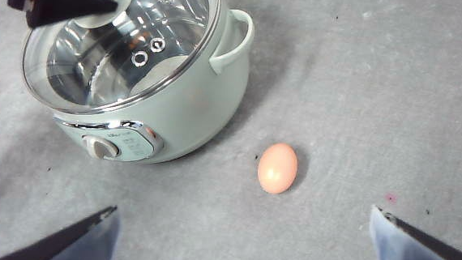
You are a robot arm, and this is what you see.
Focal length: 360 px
### The lid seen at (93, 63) within 90 centimetres of the fingers' ends?
yes

### What is the distance that the fingertips are from the egg?
27.1 centimetres away.

### how far is the knob in front of gripper along the direction its pointing
26.7 centimetres or so.

### Looking down the gripper's axis, how far ahead of the tips is the pot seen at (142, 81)?
40.8 centimetres more.

### How far should the hand move laterally to line up with the pot?
It comes to 15.6 centimetres left.

### Left/right offset of the knob with respect to the end effector?
Should be 16.8 centimetres left.

